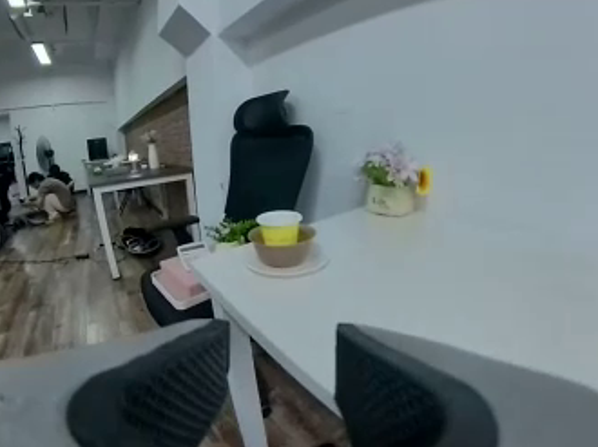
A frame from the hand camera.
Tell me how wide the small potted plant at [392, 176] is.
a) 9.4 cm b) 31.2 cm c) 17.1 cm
c
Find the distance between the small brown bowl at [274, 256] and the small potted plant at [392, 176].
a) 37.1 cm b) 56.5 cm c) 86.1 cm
a
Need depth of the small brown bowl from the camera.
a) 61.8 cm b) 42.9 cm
b
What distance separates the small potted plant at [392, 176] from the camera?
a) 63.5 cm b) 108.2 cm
a
